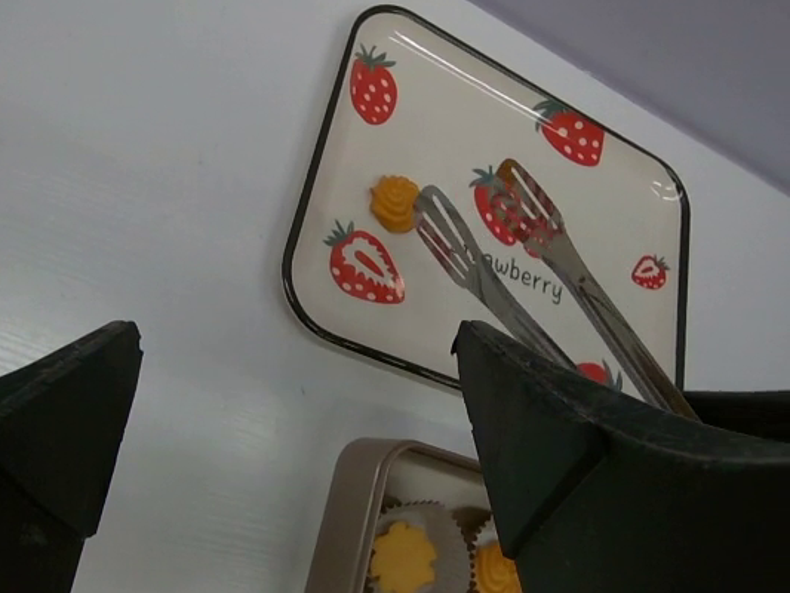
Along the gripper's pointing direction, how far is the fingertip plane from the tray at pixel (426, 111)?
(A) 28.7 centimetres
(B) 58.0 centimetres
A
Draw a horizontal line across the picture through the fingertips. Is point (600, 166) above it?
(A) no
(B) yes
B
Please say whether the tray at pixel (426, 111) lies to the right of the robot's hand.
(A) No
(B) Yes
B
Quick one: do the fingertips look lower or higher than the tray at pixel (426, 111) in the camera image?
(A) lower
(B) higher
A
